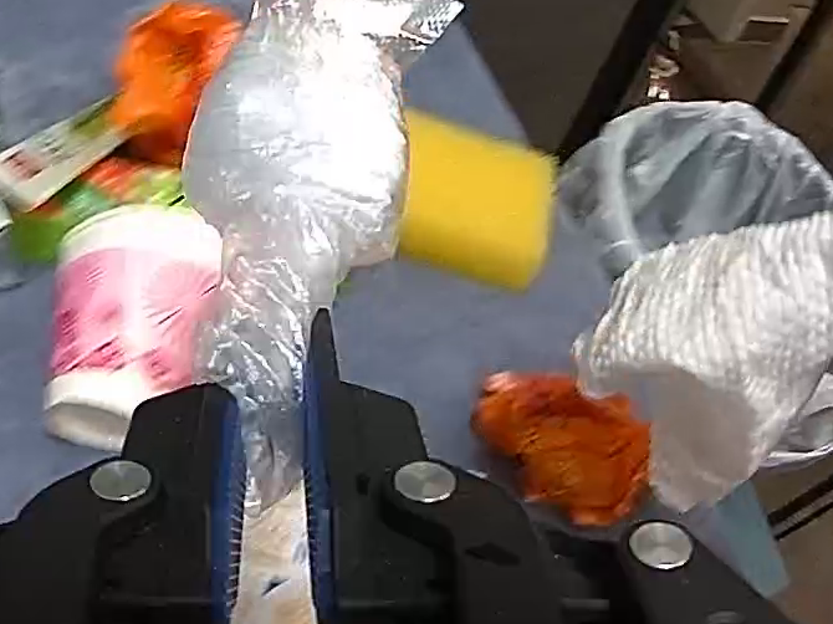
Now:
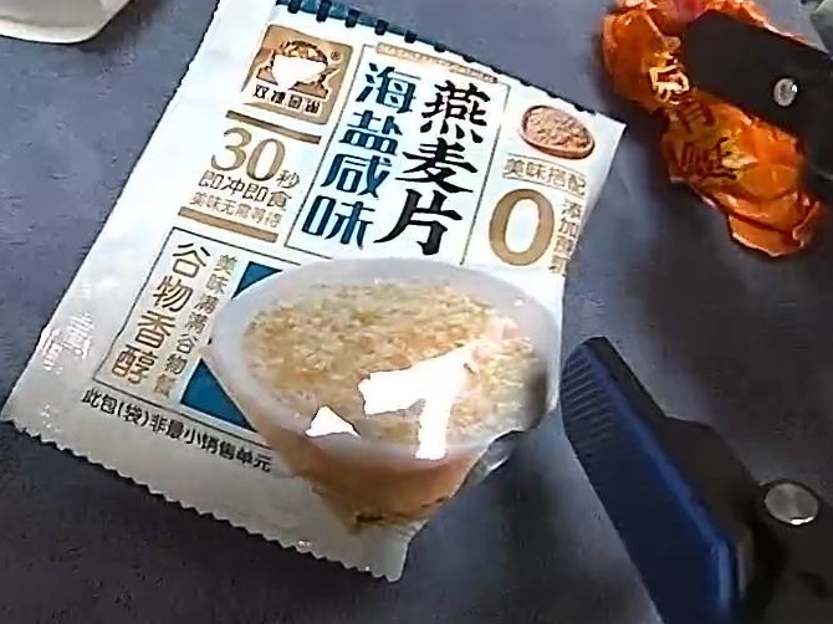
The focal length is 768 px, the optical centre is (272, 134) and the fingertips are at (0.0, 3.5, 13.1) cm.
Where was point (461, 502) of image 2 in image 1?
out of view
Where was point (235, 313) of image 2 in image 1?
[265, 604]
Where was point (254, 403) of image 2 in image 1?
out of view
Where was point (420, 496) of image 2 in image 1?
out of view
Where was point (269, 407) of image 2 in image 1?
out of view
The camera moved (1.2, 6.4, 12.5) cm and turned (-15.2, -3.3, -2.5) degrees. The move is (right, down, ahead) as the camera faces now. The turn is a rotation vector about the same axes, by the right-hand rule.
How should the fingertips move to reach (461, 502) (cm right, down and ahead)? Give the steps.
Same point in image 1: out of view, so can't triangulate
Estimated depth ~ 13.1 cm
Right of the camera ~ 3.6 cm
Down from the camera ~ 7.0 cm
From the fingertips = (right, down, depth) - fingertips = (3.6, 7.0, 13.1) - (0.0, 3.5, 13.1) = (3.6, 3.5, 0.0) cm
Would the fingertips close on that exact spot? no
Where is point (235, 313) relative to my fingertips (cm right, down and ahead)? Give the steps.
Same point in image 1: (265, 604)
Lens distortion: too large to triangulate
Estimated depth ~ 13.8 cm
Right of the camera = (x - centre x) * depth / focal length = (235 - 272) * 13.8 / 768 = -0.7 cm
Down from the camera = (y - centre y) * depth / focal length = (313 - 134) * 13.8 / 768 = 3.2 cm
From the fingertips = (right, down, depth) - fingertips = (-0.7, 3.2, 13.8) - (0.0, 3.5, 13.1) = (-0.7, -0.3, 0.7) cm
Would the fingertips close on that exact spot? maybe
